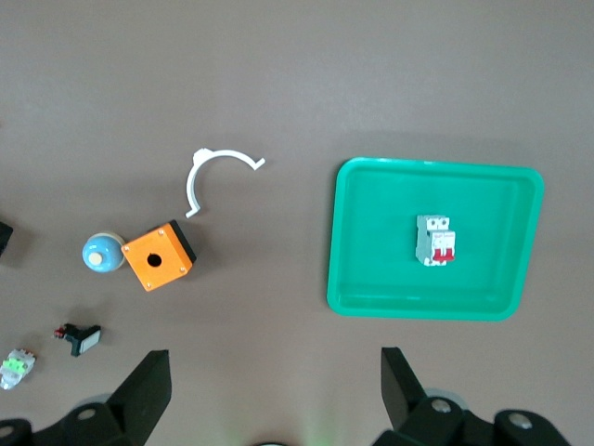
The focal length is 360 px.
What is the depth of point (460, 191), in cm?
58.7
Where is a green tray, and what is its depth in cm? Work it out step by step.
Pixel: (378, 279)
Opposite edges: (332, 235), (531, 247)
Size in pixels = sqrt((531 - 332)**2 + (247 - 235)**2) = 199 px
Real size ~ 32.7 cm
Depth = focal length * real size / size in pixels = 360 * 32.7 / 199 = 59.2 cm
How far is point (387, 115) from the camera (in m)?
0.555
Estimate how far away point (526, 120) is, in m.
0.563
